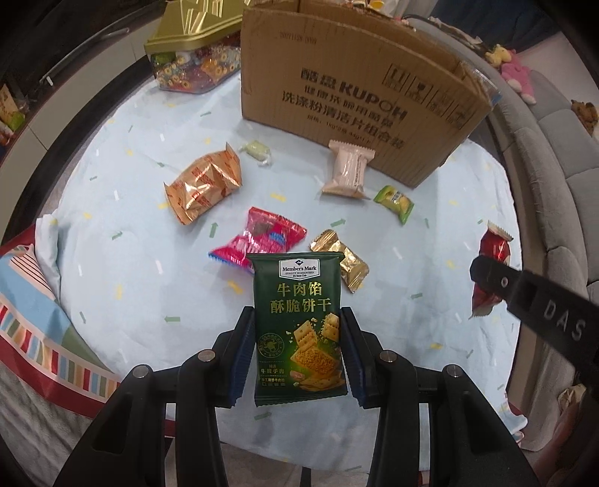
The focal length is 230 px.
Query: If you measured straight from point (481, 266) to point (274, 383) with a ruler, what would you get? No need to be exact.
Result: Around 14 centimeters, point to point.
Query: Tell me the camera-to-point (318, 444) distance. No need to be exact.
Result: Around 16 centimeters.
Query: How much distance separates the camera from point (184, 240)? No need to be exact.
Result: Point (184, 240) sits about 20 centimeters away.
